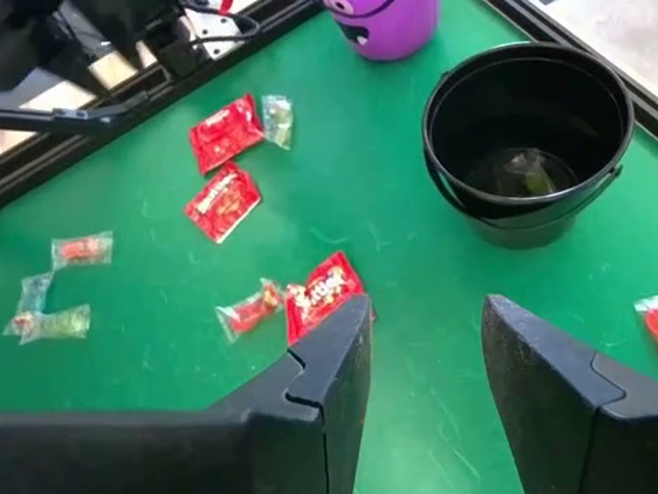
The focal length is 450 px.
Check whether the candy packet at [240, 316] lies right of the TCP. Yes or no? no
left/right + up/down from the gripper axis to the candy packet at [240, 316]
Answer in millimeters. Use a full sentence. To line the gripper up with the candy packet at [240, 316] in its own frame, it should move 159 mm left and 157 mm down.
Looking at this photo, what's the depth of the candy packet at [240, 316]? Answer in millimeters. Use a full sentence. Relative to the camera, the candy packet at [240, 316] sits at a depth of 425 mm.
